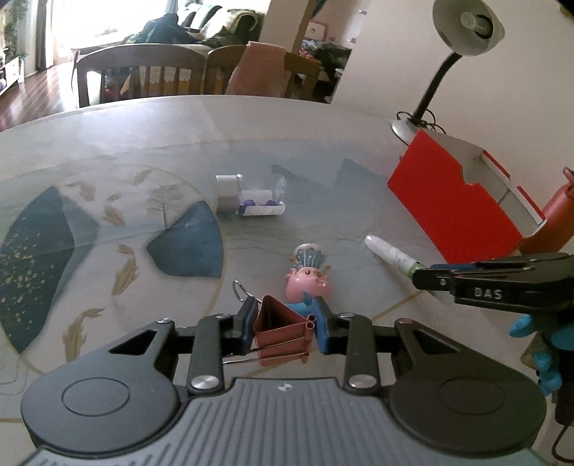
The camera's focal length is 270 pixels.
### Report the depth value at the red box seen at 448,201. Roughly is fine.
0.29 meters

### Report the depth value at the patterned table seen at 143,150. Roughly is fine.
0.28 meters

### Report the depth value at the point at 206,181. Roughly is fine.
0.28 meters

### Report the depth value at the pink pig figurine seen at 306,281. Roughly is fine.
0.19 meters

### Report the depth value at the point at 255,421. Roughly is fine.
0.05 meters

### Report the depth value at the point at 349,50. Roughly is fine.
2.70 meters

